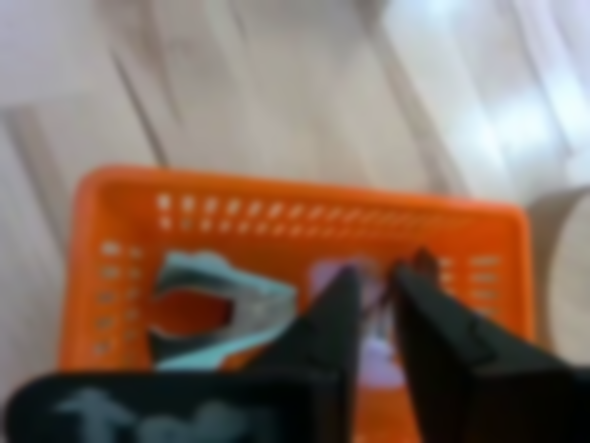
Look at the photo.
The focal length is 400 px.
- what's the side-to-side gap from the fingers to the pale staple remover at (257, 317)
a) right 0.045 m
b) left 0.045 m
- b) left 0.045 m
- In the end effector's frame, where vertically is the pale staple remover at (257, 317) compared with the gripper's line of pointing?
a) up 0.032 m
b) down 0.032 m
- b) down 0.032 m
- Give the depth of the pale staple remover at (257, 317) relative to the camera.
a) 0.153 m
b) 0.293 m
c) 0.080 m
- a) 0.153 m
